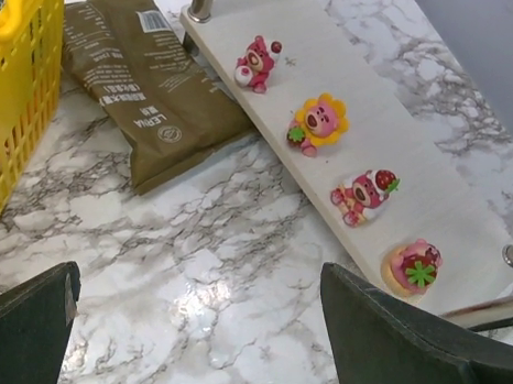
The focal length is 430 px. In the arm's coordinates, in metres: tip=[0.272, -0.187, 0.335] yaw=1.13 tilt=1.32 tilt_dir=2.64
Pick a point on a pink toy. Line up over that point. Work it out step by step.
Pink toy: pixel (253, 67)
Spot straight below the gripper: (136, 368)
Offset right in the image ≈ 0.101 m
Offset up in the image ≈ 0.318 m
Image right, in the arm's axes = (cos(yaw), sin(yaw)) = (cos(1.13), sin(1.13)) = (0.427, 0.904)
Image up, in the arm's axes = (-sin(yaw), cos(yaw)) = (-0.904, 0.427)
Move = offset right * image right + offset up * image up = 0.101 * (0.427, 0.904) + 0.318 * (-0.904, 0.427) = (-0.244, 0.227) m
Target = tip + move = (0.272, -0.187) + (-0.244, 0.227) = (0.028, 0.040) m
Distance to move = sqrt((-0.244)^2 + 0.227^2) = 0.333 m
Lined up before the move (within 0.02 m)? 0.333 >= 0.02, so no
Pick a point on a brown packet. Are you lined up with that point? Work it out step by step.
Brown packet: pixel (123, 53)
Spot straight below the gripper: (136, 368)
Offset right in the image ≈ -0.046 m
Offset up in the image ≈ 0.350 m
Image right, in the arm's axes = (cos(yaw), sin(yaw)) = (cos(1.13), sin(1.13)) = (0.427, 0.904)
Image up, in the arm's axes = (-sin(yaw), cos(yaw)) = (-0.904, 0.427)
Move = offset right * image right + offset up * image up = -0.046 * (0.427, 0.904) + 0.350 * (-0.904, 0.427) = (-0.336, 0.108) m
Target = tip + move = (0.272, -0.187) + (-0.336, 0.108) = (-0.064, -0.079) m
Distance to move = sqrt((-0.336)^2 + 0.108^2) = 0.353 m
Lined up (within 0.02 m)? 0.353 >= 0.02, so no
